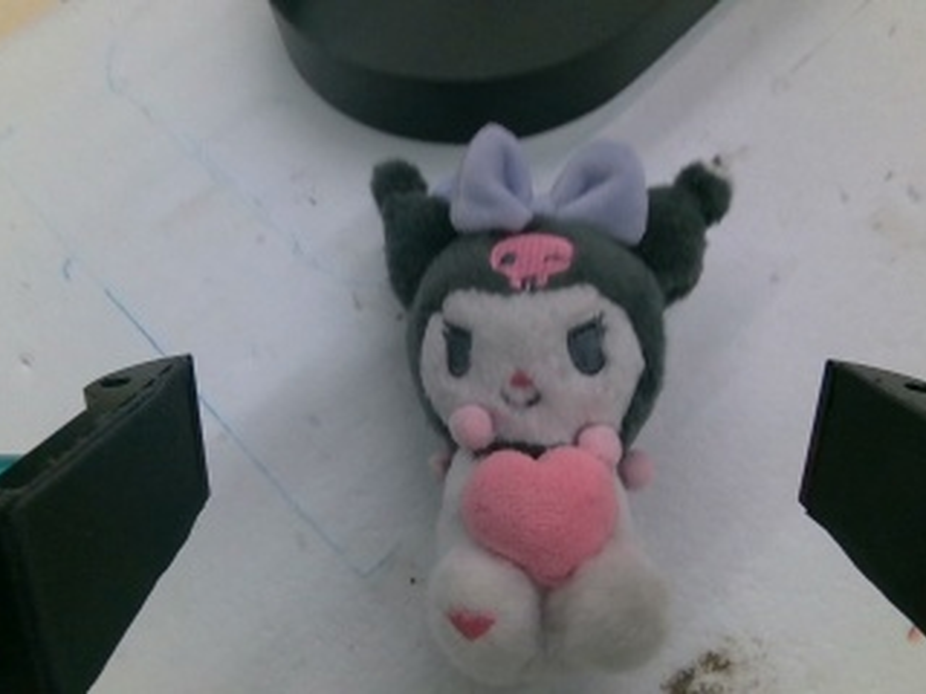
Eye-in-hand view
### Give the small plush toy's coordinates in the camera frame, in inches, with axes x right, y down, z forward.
(0.8, -0.6, 5.2)

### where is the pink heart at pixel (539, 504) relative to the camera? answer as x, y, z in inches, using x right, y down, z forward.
(0.7, 1.1, 4.5)

